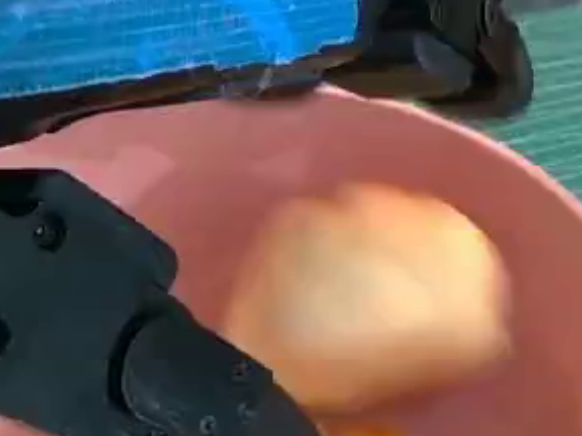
> does the camera sit more than 47 centimeters from the spot at (328, 122)
No.
> Determine whether the spot at (451, 146) or the spot at (536, 110) is closer to the camera.
The spot at (451, 146).
> Looking at this photo, is the spot at (544, 158) farther from the camera than the spot at (215, 196)?
Yes.
> Please report the distance between the lens and the spot at (225, 152).
Roughly 24.9 centimeters.
> I'd like to know the distance between the spot at (544, 158) and the spot at (225, 152).
Roughly 18.0 centimeters.
> depth of the spot at (318, 136)
Roughly 24.7 centimeters.
